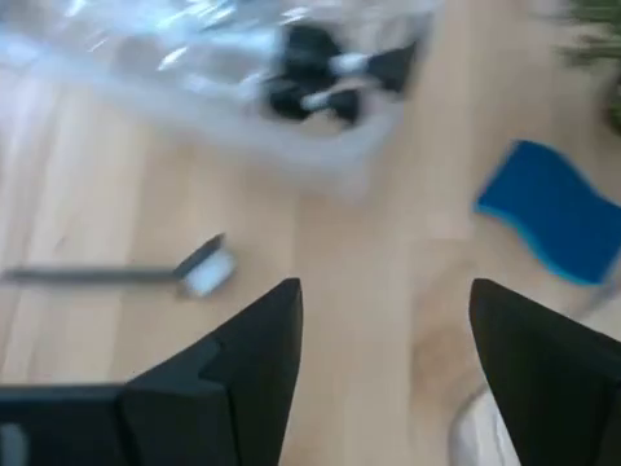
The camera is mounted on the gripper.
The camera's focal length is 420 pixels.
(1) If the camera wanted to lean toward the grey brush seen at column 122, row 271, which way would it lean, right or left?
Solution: Left.
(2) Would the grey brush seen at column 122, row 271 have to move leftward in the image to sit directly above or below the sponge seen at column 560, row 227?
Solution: No.
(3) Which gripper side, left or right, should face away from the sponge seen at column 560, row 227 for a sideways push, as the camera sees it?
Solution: Left.
